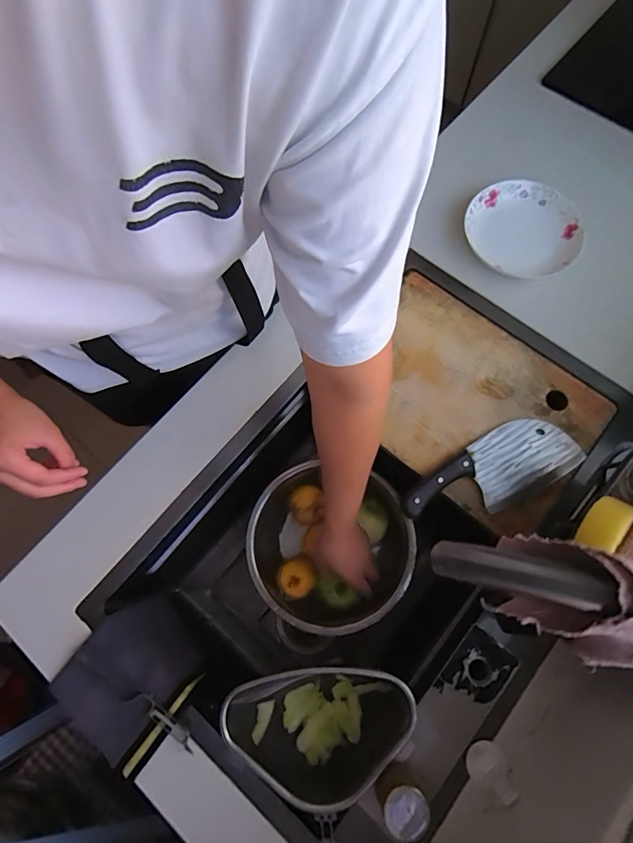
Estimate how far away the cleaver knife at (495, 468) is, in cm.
53.6
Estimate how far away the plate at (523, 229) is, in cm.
63.8
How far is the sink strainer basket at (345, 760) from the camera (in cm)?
49.1
